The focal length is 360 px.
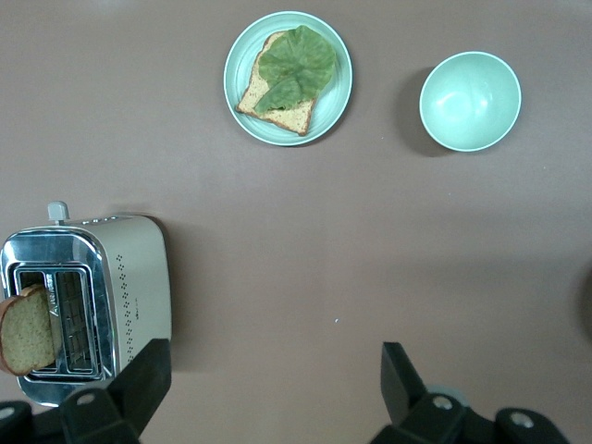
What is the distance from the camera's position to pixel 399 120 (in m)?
0.56

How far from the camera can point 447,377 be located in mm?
603

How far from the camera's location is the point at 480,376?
0.60 metres

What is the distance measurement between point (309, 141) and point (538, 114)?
0.35 m

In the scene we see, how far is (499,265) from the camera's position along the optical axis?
1.868 feet

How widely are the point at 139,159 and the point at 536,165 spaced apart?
25.26 inches

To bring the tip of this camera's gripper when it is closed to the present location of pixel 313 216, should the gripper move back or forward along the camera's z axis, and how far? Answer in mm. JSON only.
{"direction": "forward", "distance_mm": 427}

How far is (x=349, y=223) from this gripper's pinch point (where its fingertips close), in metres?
0.44

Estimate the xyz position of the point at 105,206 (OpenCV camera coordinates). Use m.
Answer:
(-0.341, -0.034, 0.629)

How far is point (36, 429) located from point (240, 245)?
0.51 m

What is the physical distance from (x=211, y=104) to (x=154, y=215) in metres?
0.21

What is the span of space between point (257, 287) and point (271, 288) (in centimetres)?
2.4

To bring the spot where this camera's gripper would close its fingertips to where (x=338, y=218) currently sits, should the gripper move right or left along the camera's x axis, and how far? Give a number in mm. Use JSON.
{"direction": "right", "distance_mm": 74}

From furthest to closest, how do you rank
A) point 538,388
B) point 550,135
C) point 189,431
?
point 189,431 > point 538,388 > point 550,135

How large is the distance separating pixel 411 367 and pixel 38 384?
56.7 centimetres

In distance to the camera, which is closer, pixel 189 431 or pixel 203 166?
pixel 203 166

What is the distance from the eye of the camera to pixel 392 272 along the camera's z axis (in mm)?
589

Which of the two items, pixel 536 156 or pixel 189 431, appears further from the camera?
pixel 189 431

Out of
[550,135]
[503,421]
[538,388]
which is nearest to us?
[503,421]

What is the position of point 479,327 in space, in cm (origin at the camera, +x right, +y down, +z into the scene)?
(29.7, 16.8, 58.6)

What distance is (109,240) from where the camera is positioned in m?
0.48

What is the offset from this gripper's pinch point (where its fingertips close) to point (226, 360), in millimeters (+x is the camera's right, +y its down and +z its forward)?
(-120, 179, 478)

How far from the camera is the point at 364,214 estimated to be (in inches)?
22.90

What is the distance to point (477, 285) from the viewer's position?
0.58 metres

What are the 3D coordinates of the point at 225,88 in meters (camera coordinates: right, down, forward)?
(-0.115, -0.215, 0.558)

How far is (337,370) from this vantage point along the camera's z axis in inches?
24.49
